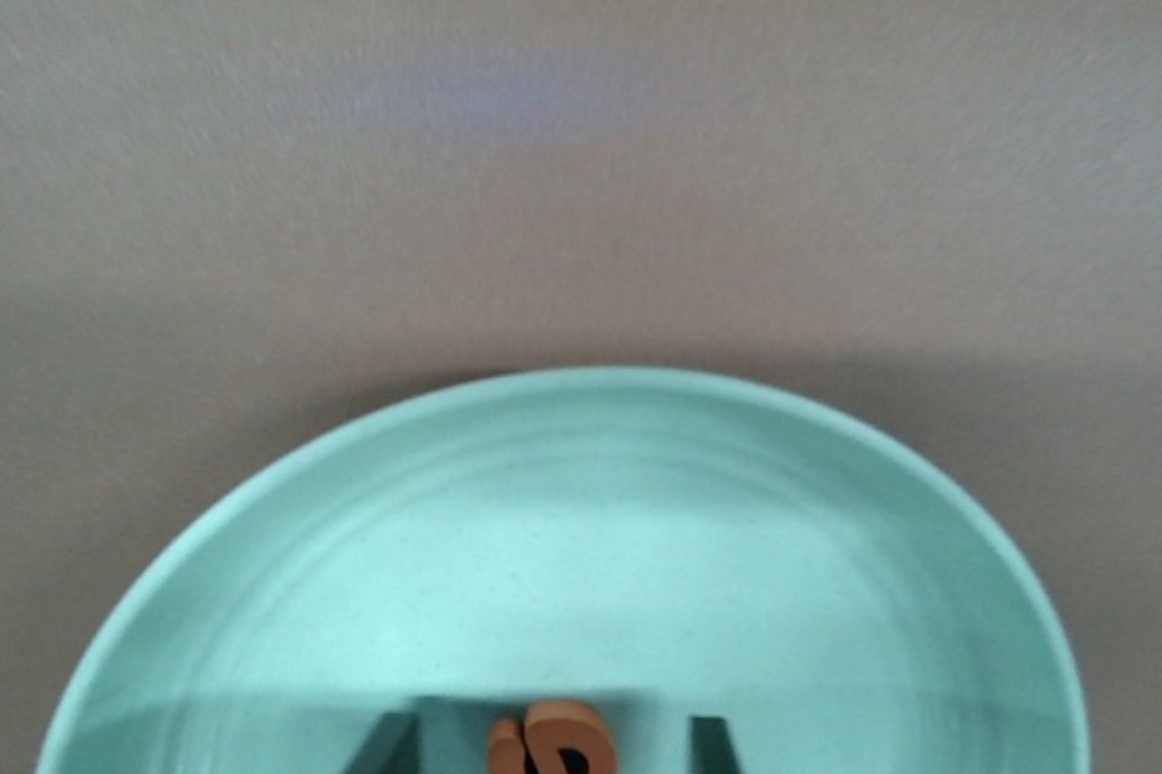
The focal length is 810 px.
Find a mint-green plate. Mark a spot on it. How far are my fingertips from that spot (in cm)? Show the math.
Where the fingertips would meet: pixel (558, 760), depth ≈ 16.4 cm
Mint-green plate: pixel (659, 546), depth ≈ 15.8 cm
Forward = object depth − fingertip depth = 15.8 − 16.4 = -0.6 cm
Right of the fingertips ≈ 2.0 cm
Down from the fingertips ≈ -4.4 cm
Total distance = √(forward² + right² + down²) = √((-0.6)² + 2.0² + (-4.4)²) = 4.9 cm
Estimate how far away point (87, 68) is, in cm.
13.2
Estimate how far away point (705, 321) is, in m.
0.155
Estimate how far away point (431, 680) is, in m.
0.159
